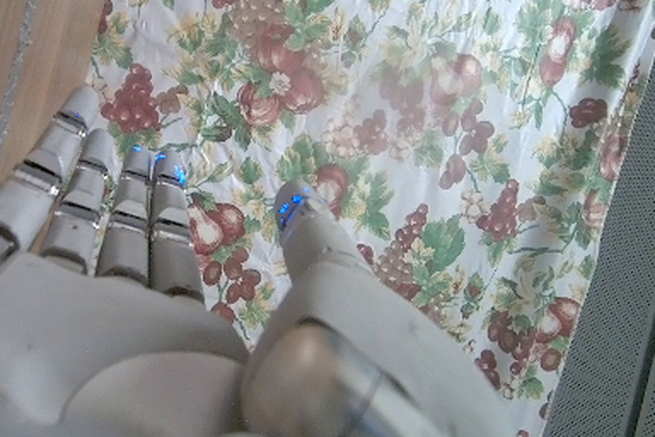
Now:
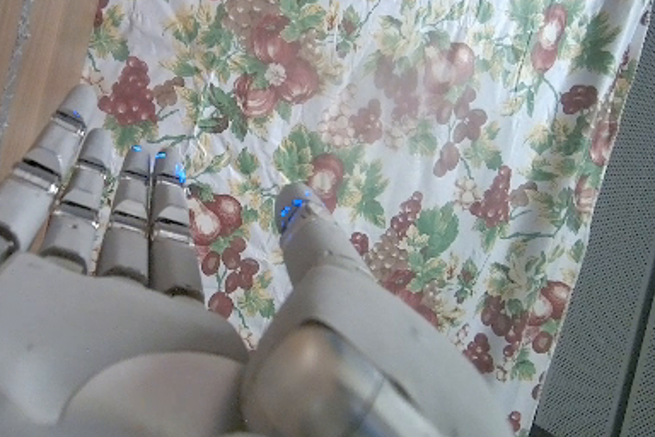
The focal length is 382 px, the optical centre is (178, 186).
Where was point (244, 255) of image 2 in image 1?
[246, 265]
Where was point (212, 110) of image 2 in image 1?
[215, 118]
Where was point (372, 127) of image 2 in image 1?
[377, 138]
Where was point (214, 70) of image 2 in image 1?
[217, 79]
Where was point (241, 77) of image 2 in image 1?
[245, 86]
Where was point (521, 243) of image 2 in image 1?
[528, 258]
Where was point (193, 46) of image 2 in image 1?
[197, 55]
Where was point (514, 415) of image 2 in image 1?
[521, 434]
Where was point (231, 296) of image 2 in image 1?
[232, 307]
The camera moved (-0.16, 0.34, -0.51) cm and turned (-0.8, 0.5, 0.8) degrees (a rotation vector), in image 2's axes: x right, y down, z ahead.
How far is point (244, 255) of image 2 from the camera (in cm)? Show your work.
Match in image 1: (246, 265)
Lens distortion: small
With the camera's turn undone = (246, 265) rotated by (0.8, -0.5, -0.8) degrees = (243, 258)
Parallax in y = 258 − 255 = 3 px, too small to triangulate
Depth ≈ 58.0 cm
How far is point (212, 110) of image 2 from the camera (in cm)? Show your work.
Match in image 1: (215, 118)
Lens distortion: small
With the camera's turn undone = (215, 118) rotated by (0.8, -0.5, -0.8) degrees = (211, 112)
Parallax in y = 112 − 110 = 2 px, too small to triangulate
Depth ≈ 55.6 cm
